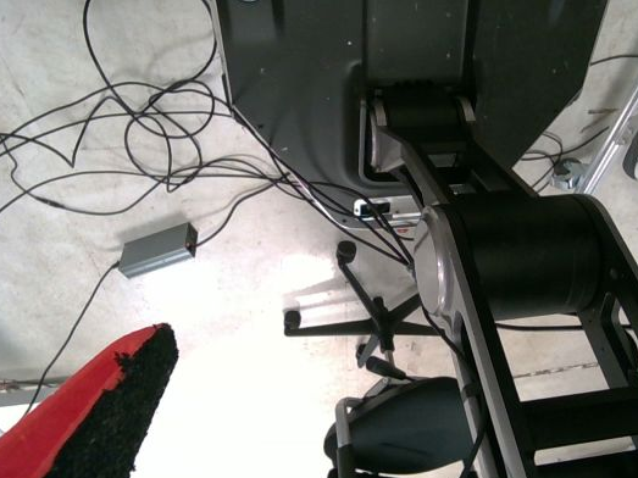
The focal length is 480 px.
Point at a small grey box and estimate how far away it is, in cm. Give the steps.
Position in the image: (156, 249)
Edges: (119, 264), (197, 237)
Size in pixels = √((197 − 119)² + (264 − 237)²) = 83 px
Actual size ≈ 22.5 cm
Distance = focal length × actual size ÷ size in pixels = 480 × 22.5 ÷ 83 = 130.1 cm
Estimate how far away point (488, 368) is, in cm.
36.4
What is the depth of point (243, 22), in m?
0.69
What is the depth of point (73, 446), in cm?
6.6
